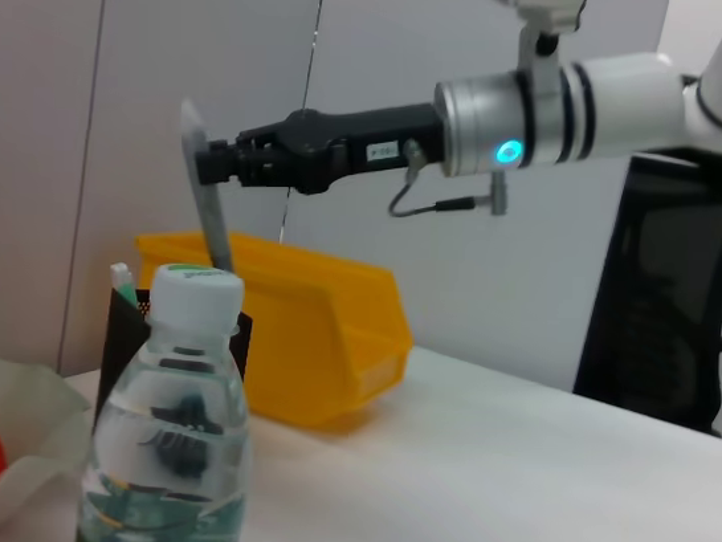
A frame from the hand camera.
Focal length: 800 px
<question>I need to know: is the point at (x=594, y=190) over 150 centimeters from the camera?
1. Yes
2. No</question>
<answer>2</answer>
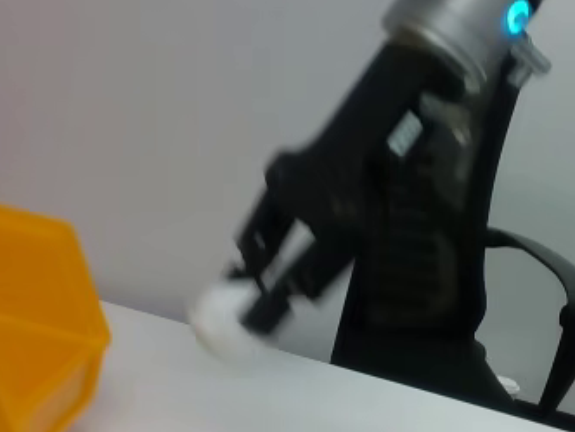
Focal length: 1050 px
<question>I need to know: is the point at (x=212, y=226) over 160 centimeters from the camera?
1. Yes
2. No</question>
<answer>2</answer>
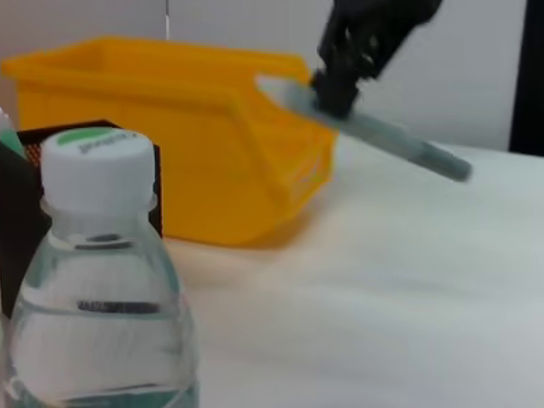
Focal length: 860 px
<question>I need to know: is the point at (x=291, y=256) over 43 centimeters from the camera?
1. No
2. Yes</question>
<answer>2</answer>
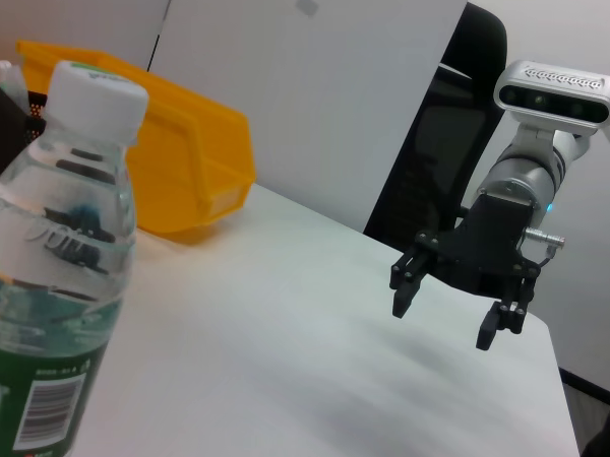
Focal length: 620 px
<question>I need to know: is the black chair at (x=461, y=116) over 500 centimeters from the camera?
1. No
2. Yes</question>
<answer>1</answer>
